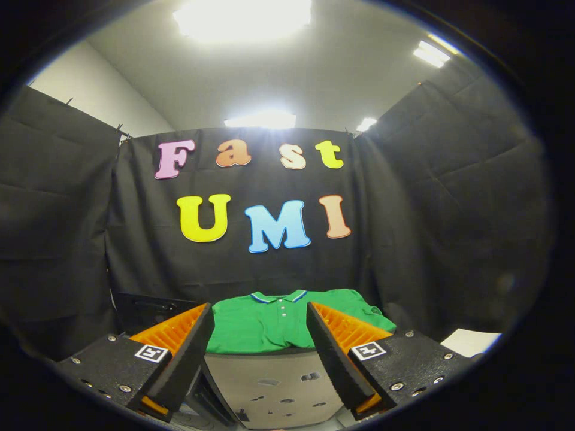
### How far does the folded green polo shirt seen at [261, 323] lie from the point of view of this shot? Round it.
The camera is 35 centimetres from the folded green polo shirt seen at [261, 323].

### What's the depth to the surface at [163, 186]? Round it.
Maybe 104 centimetres.

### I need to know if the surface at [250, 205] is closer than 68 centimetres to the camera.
No

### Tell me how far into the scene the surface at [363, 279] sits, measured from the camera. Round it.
109 centimetres or so.

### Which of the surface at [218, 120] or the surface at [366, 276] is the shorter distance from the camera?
The surface at [366, 276] sits closer.

